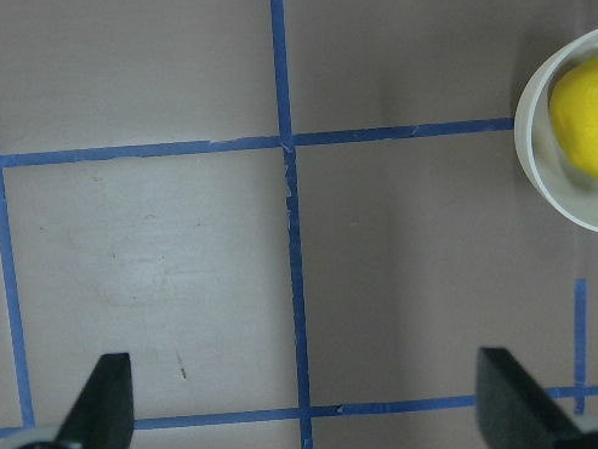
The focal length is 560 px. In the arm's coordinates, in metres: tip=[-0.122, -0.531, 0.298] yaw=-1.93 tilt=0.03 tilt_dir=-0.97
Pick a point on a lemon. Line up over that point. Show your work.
Lemon: pixel (597, 115)
Spot straight below the gripper: (269, 195)
Offset right in the image ≈ 0.234 m
Offset up in the image ≈ 0.061 m
Image right, in the arm's axes = (cos(yaw), sin(yaw)) = (cos(-1.93), sin(-1.93)) = (-0.352, -0.936)
Image up, in the arm's axes = (-sin(yaw), cos(yaw)) = (0.936, -0.352)
Move = offset right × image right + offset up × image up = 0.234 × (-0.352, -0.936) + 0.061 × (0.936, -0.352) = (-0.025, -0.240) m
Target = tip + move = (-0.122, -0.531) + (-0.025, -0.240) = (-0.147, -0.771) m
Length of the move = √((-0.025)² + (-0.240)²) = 0.241 m
Lined up before the move (within 0.02 m)? 0.241 ≥ 0.02, so no
